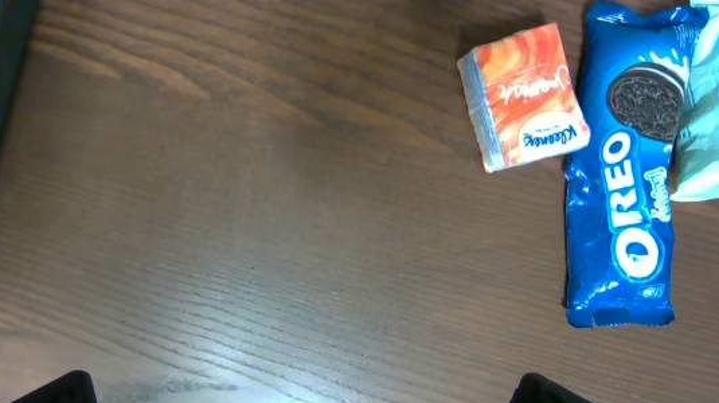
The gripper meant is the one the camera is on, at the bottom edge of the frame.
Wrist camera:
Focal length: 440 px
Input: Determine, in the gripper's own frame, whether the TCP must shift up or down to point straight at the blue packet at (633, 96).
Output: Up.
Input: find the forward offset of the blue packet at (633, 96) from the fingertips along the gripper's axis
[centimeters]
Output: 18.4 centimeters.
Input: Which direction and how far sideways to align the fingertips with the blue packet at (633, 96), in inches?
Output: Right 7.4 inches.
